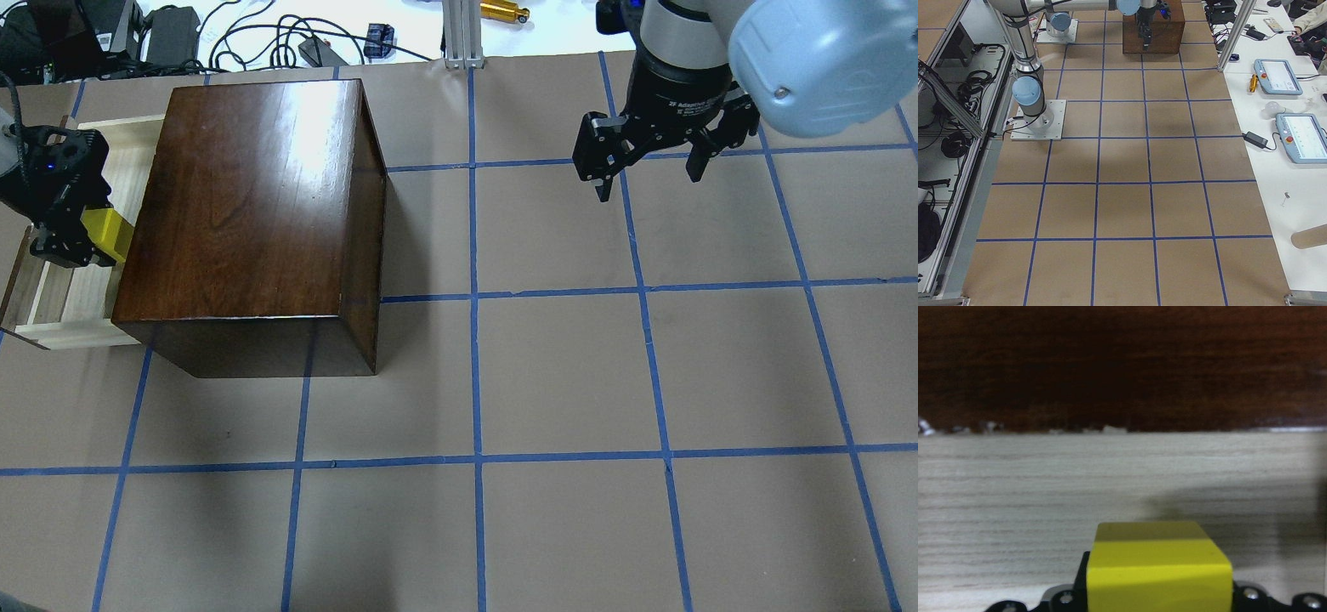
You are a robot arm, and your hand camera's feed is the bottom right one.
Find the distance between the block at pixel column 1157, row 567 and the camera. Answer in a sentence. I'd estimate 10.1 centimeters.
